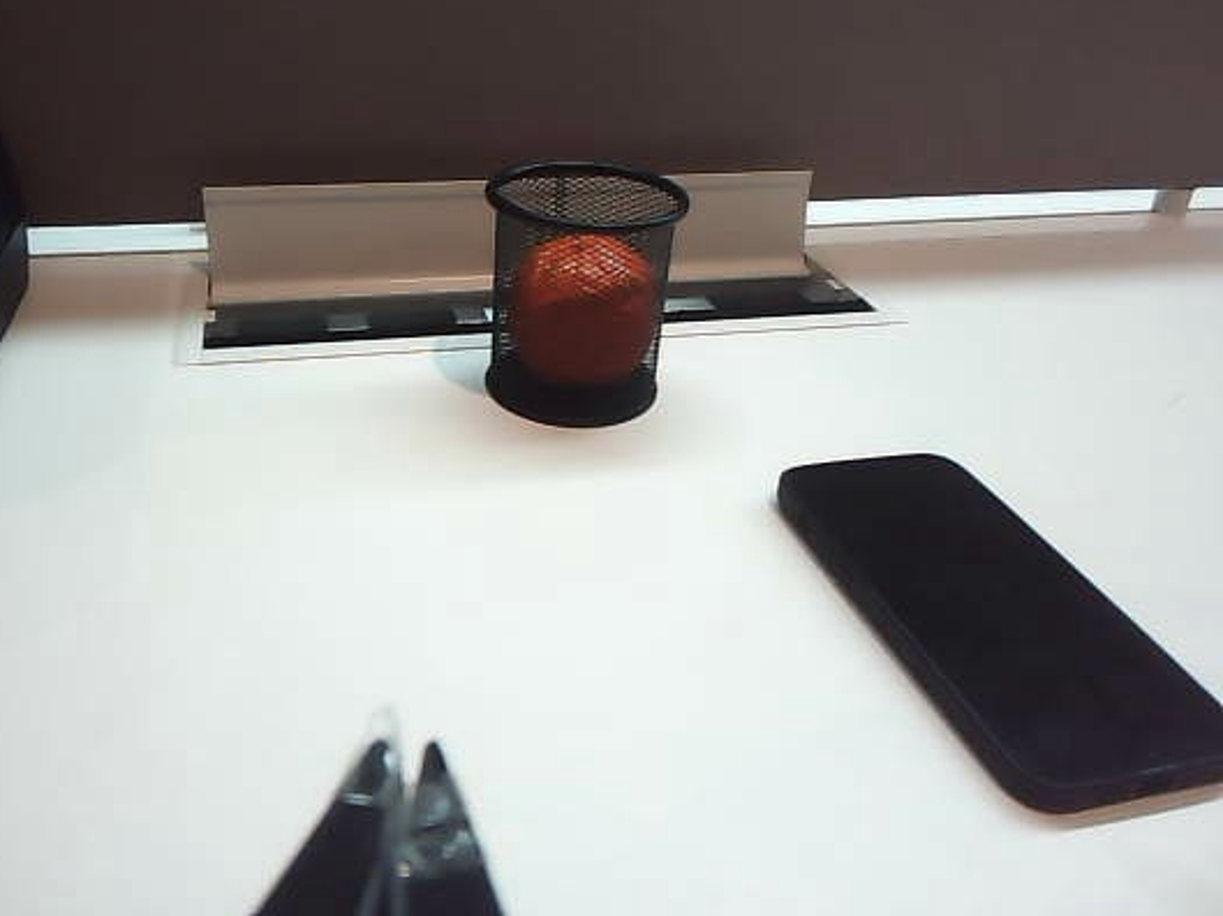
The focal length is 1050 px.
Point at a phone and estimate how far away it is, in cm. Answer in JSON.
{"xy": [1066, 702], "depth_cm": 31.7}
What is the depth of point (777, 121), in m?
0.667
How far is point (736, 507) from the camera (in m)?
0.420
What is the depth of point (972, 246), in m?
0.706
